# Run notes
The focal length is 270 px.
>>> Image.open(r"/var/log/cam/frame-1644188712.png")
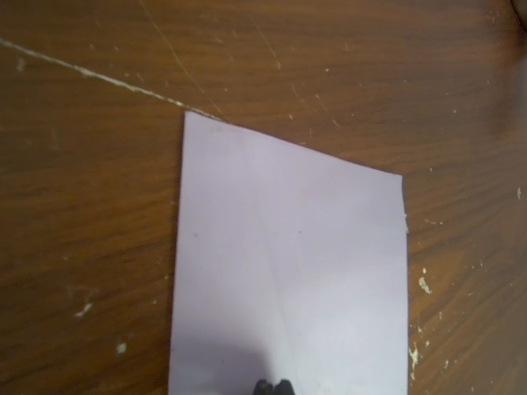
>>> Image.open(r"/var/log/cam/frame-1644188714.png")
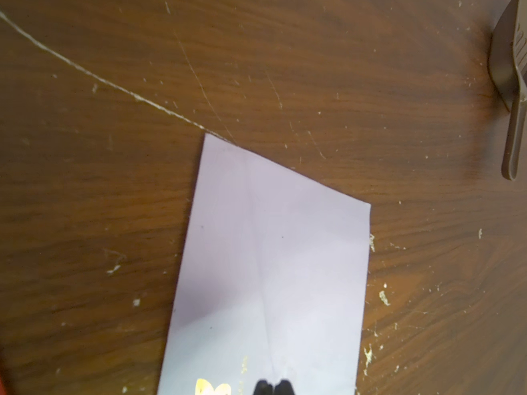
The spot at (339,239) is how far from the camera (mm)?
157 mm

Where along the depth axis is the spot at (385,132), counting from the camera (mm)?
191 mm

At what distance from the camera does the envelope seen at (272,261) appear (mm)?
131 mm

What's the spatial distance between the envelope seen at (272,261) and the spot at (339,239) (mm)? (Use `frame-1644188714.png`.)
48 mm

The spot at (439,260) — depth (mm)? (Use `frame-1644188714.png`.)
213 mm

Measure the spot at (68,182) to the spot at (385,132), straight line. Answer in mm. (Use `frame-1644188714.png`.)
183 mm

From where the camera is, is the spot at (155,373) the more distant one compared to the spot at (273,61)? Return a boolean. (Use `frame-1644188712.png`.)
false

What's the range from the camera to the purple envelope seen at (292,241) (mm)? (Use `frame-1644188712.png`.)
107 mm

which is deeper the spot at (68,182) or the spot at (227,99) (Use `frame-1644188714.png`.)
the spot at (227,99)

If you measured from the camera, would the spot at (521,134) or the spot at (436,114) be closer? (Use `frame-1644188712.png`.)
the spot at (436,114)

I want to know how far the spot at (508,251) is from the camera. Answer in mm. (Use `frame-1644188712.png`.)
205 mm

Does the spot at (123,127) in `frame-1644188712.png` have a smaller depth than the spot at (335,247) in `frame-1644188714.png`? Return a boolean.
true

